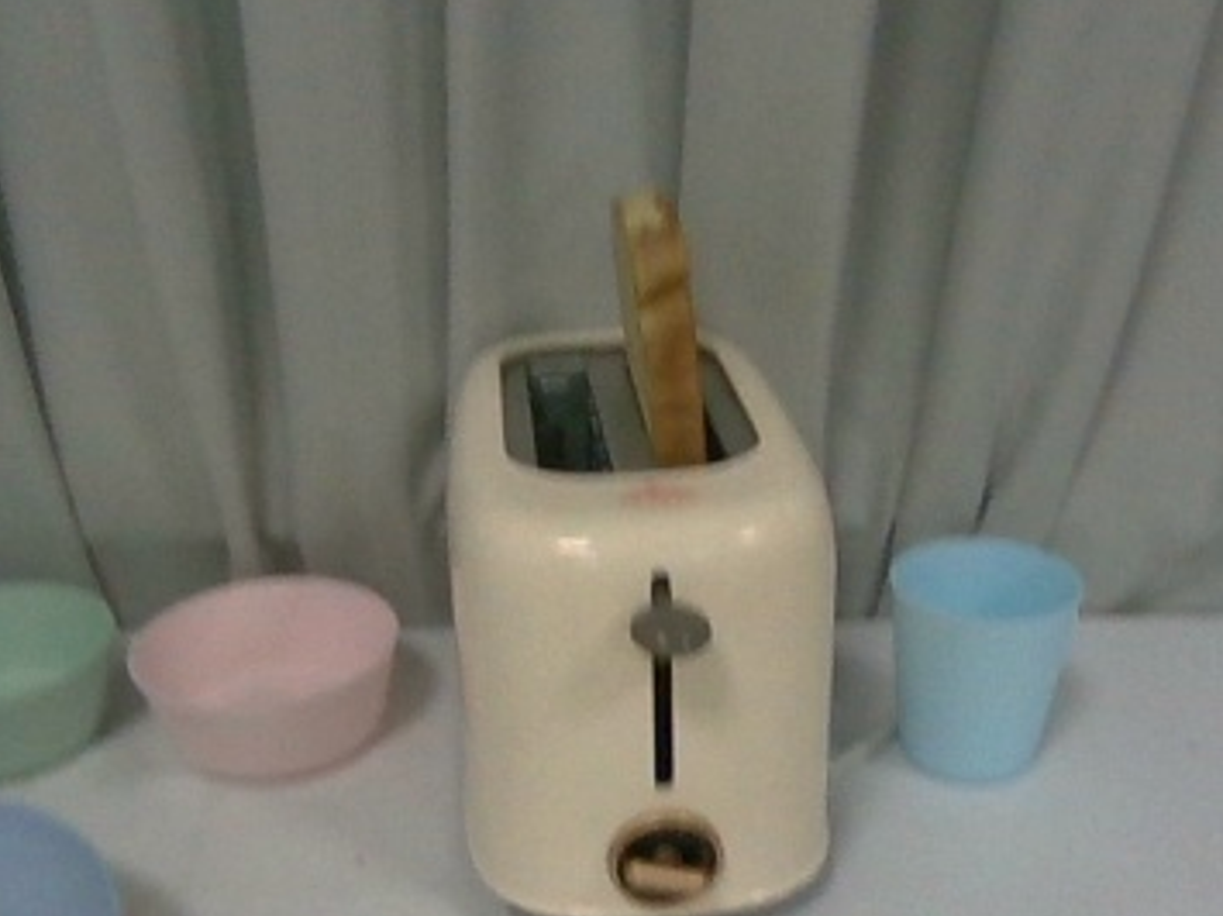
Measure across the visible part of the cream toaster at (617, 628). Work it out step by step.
True size ≈ 12.5 cm
Opposite edges: (456, 628), (831, 628)
Size in the image = 831 − 456 = 375 px
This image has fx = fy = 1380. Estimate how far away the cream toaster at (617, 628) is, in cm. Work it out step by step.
Depth = focal length × true size ÷ size in the image = 1380 × 12.5 ÷ 375 = 46.0 cm
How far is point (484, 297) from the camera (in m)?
0.590
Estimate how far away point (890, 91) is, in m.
0.555
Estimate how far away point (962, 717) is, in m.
0.556
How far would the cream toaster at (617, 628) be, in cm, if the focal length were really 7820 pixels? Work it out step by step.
Depth = focal length × true size ÷ size in the image = 7820 × 12.5 ÷ 375 = 260.7 cm
